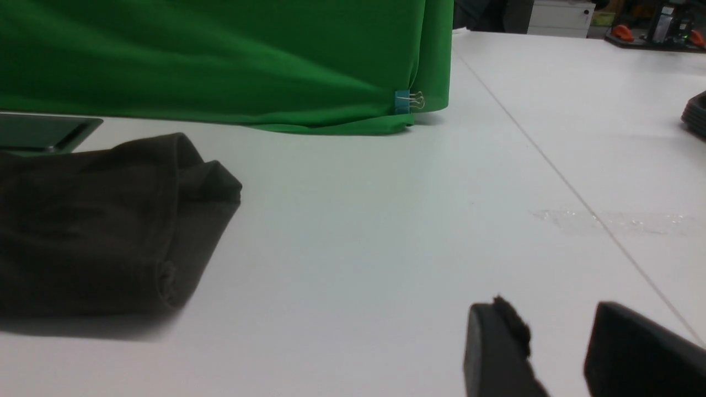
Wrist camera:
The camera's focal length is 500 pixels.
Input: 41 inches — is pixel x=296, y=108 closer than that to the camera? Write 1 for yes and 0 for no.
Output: 1
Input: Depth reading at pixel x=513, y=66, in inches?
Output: 38.7
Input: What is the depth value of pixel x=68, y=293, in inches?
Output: 13.3
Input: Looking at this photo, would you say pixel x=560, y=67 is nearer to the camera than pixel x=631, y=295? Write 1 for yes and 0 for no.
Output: 0
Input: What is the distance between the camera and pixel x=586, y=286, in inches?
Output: 16.4
